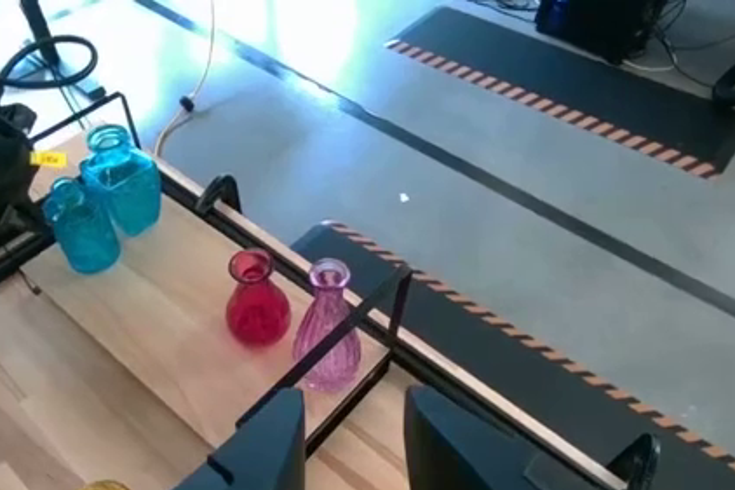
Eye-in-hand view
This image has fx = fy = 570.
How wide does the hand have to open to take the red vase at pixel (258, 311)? approx. 5.6 cm
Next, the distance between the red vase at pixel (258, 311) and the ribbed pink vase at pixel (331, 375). approx. 9.6 cm
